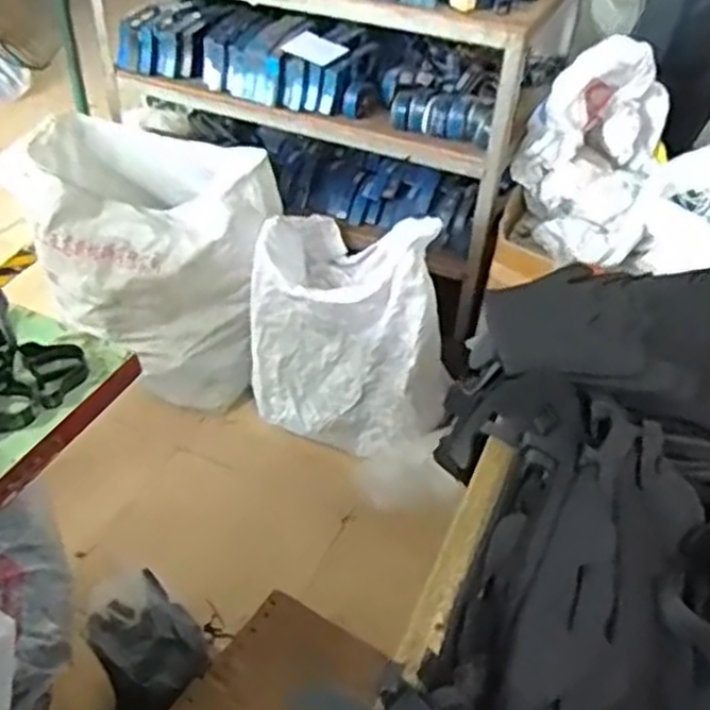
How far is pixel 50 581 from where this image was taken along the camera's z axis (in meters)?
1.081

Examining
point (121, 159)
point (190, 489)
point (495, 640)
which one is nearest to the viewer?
point (495, 640)

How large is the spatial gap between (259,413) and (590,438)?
146.1 centimetres

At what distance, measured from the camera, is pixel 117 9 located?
2.017m

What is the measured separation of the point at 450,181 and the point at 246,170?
1.695ft

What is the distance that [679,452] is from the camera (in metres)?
0.643

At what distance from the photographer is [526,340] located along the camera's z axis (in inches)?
32.02

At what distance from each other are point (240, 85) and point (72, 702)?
4.684ft

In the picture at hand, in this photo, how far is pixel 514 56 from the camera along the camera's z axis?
1.637 metres

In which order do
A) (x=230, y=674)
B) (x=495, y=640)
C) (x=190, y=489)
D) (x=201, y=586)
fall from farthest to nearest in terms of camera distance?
1. (x=190, y=489)
2. (x=201, y=586)
3. (x=230, y=674)
4. (x=495, y=640)

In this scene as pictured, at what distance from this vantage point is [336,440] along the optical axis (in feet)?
6.586

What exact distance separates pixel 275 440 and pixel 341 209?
0.683 m

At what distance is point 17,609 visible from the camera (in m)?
1.043

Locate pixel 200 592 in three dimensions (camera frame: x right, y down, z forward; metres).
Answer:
(-0.350, 0.537, 1.737)

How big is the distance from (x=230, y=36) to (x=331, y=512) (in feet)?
3.962

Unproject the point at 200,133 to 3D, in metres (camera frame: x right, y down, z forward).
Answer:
(-0.455, -0.649, 2.299)

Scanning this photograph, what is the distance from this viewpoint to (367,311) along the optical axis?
187.0 cm

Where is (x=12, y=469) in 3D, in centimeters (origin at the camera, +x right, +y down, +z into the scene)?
(-47.1, 15.7, 105.0)

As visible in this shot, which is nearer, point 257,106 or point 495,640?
point 495,640

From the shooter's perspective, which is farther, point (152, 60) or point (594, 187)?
point (152, 60)

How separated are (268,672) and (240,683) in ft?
0.186

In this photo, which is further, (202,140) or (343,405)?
(202,140)

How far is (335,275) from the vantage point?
203.9cm
